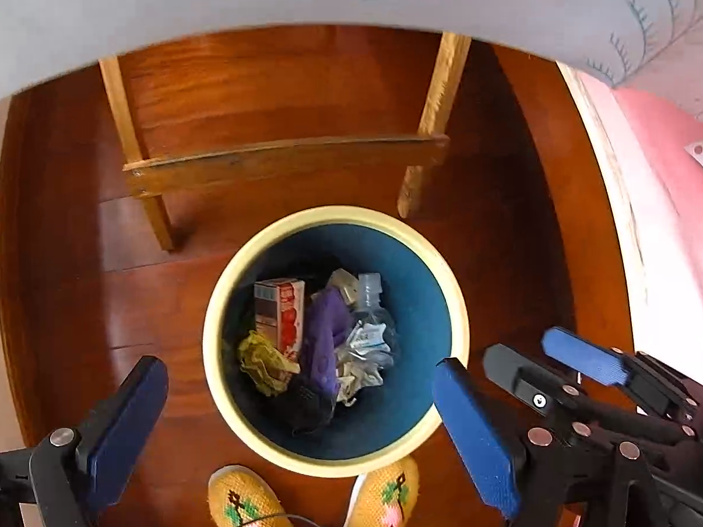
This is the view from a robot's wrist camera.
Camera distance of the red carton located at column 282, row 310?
approximately 16.3 inches

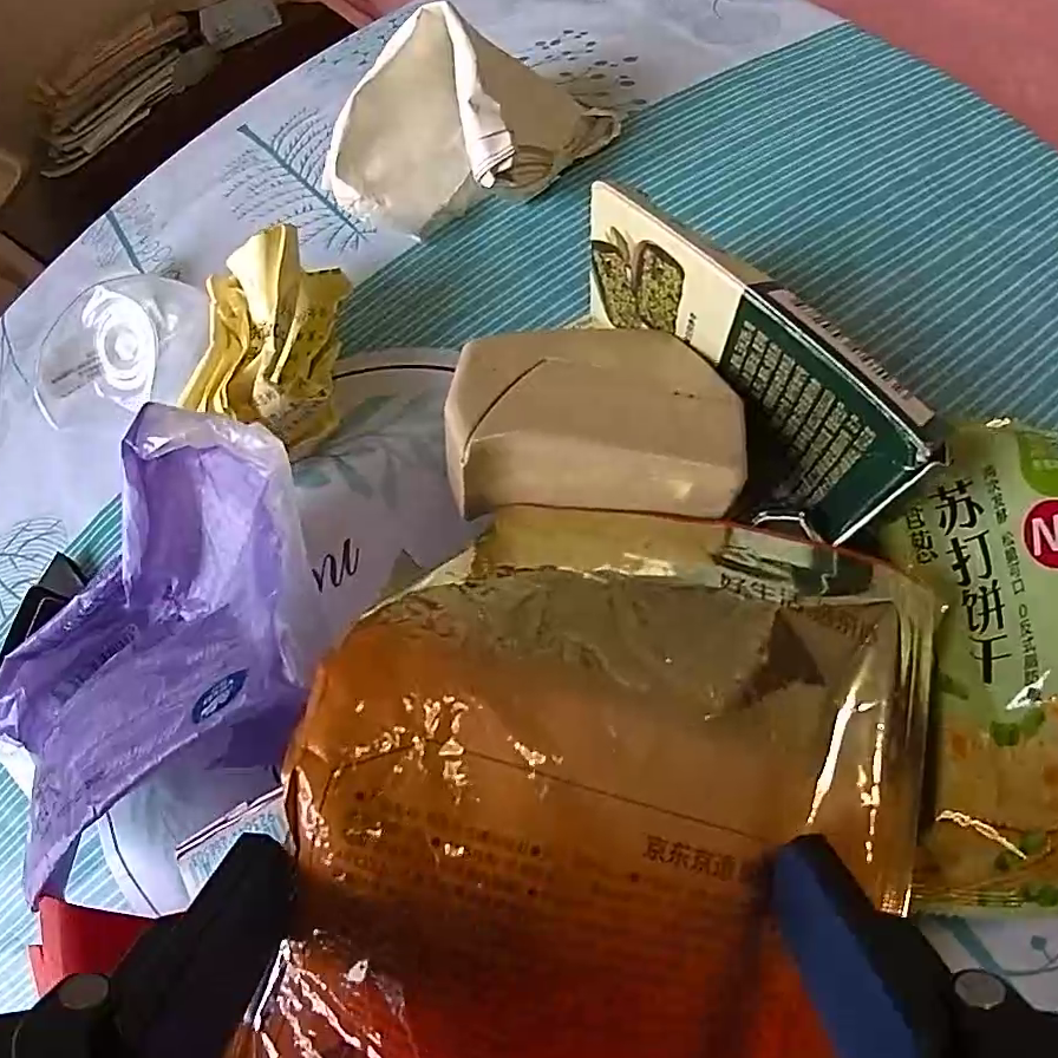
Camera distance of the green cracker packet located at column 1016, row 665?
approximately 5.3 inches

